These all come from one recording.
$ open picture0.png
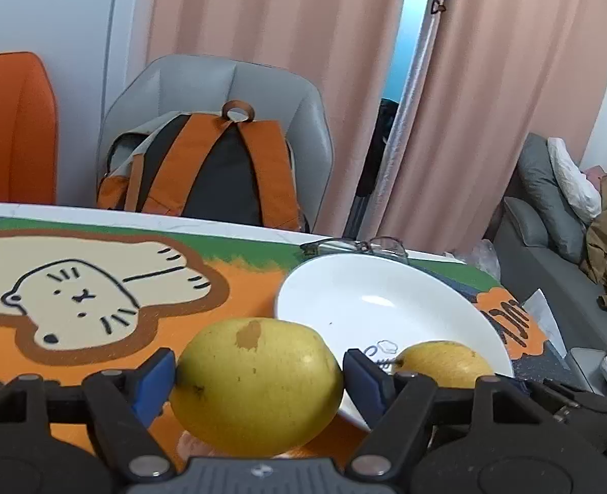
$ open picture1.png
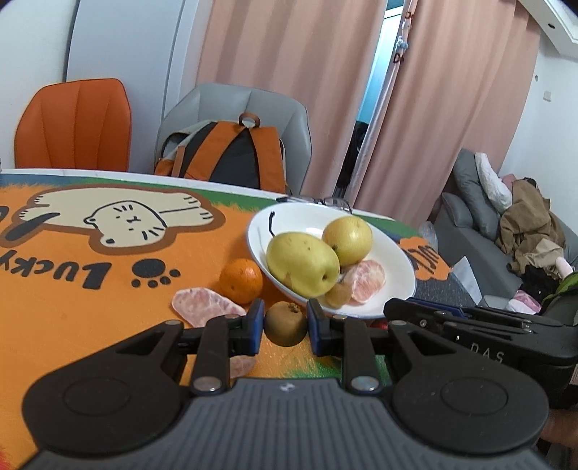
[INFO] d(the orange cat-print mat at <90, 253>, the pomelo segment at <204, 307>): 160 mm
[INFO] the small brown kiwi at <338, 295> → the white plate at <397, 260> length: 119 mm
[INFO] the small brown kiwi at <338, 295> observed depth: 260 mm
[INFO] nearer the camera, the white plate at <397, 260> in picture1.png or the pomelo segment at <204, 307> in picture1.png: The pomelo segment
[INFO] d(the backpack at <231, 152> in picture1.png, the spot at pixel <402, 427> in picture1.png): 702 mm
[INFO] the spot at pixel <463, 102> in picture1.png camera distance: 1389 mm
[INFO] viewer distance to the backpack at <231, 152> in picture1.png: 669 mm
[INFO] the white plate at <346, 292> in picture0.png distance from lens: 334 mm
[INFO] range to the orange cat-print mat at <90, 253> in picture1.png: 246 mm
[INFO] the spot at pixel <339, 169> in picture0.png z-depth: 1575 mm
